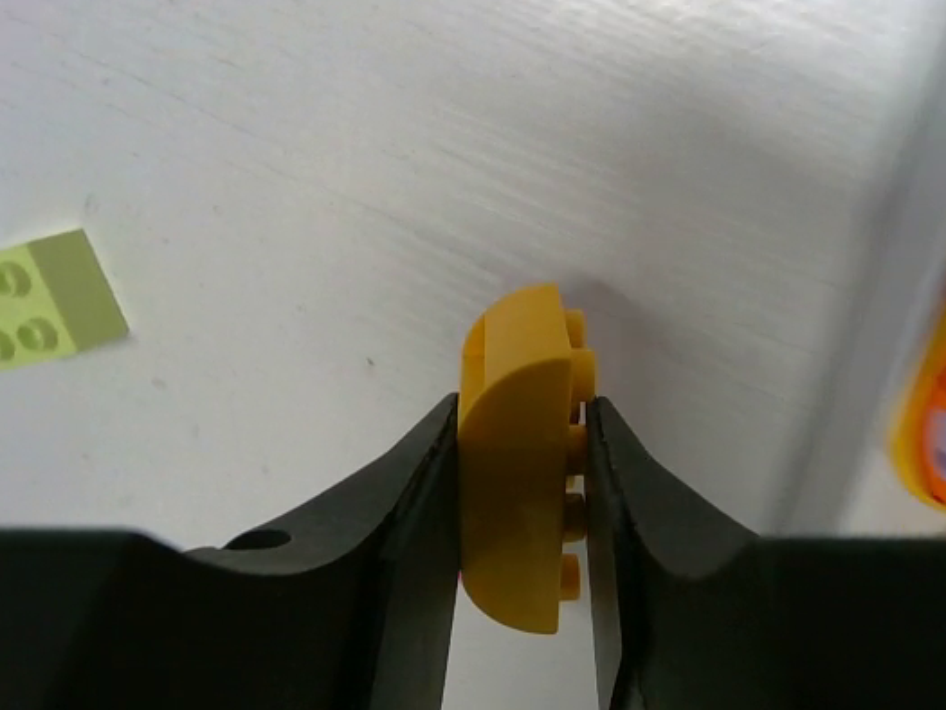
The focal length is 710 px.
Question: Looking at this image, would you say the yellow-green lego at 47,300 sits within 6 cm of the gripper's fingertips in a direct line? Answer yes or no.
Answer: No

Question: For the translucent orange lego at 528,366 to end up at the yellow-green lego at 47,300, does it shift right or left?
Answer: left

